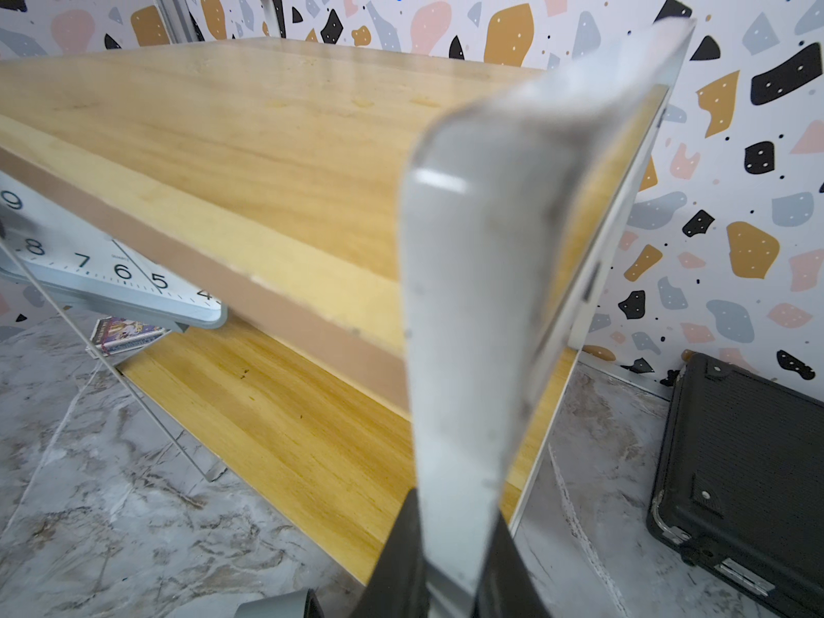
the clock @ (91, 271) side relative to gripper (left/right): left
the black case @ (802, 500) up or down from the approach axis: down
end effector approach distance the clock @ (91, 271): 6 inches
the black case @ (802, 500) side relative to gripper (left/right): right
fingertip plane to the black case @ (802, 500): 5 inches
